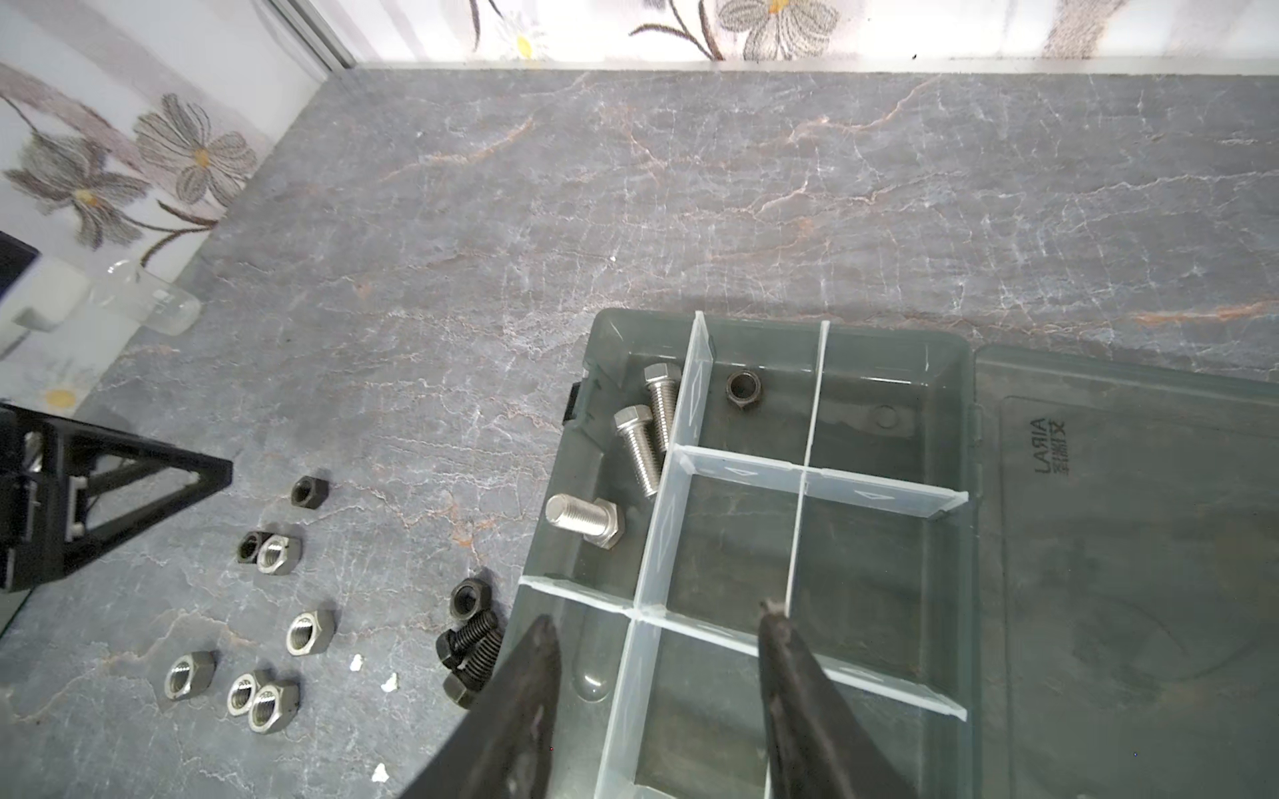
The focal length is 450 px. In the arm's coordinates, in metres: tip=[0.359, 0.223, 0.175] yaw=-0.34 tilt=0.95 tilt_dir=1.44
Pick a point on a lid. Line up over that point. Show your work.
Lid: pixel (1106, 554)
Spot straight below the gripper: (720, 636)
Gap right in the image: about 0.170 m
Gap up in the image: about 0.033 m
Image right, in the arm's axes = (cos(yaw), sin(yaw)) = (cos(-0.34), sin(-0.34)) = (0.943, -0.333)
Image up, in the arm's axes = (-sin(yaw), cos(yaw)) = (0.333, 0.943)
Move = gap right * image right + gap up * image up = 0.170 * (0.943, -0.333) + 0.033 * (0.333, 0.943) = (0.171, -0.025) m
Target = tip + move = (0.359, 0.223) + (0.171, -0.025) = (0.530, 0.198) m
Length of the move = sqrt(0.171^2 + (-0.025)^2) = 0.173 m
Lined up before moving (within 0.02 m)? 0.173 >= 0.02, so no
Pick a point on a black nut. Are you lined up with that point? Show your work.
Black nut: pixel (308, 492)
Spot straight below the gripper: (720, 636)
Gap right in the image: about -0.313 m
Gap up in the image: about 0.085 m
Image right, in the arm's axes = (cos(yaw), sin(yaw)) = (cos(-0.34), sin(-0.34)) = (0.943, -0.333)
Image up, in the arm's axes = (-sin(yaw), cos(yaw)) = (0.333, 0.943)
Move = gap right * image right + gap up * image up = -0.313 * (0.943, -0.333) + 0.085 * (0.333, 0.943) = (-0.267, 0.184) m
Target = tip + move = (0.359, 0.223) + (-0.267, 0.184) = (0.092, 0.407) m
Length of the move = sqrt((-0.267)^2 + 0.184^2) = 0.324 m
Lined up (within 0.02 m)? 0.324 >= 0.02, so no
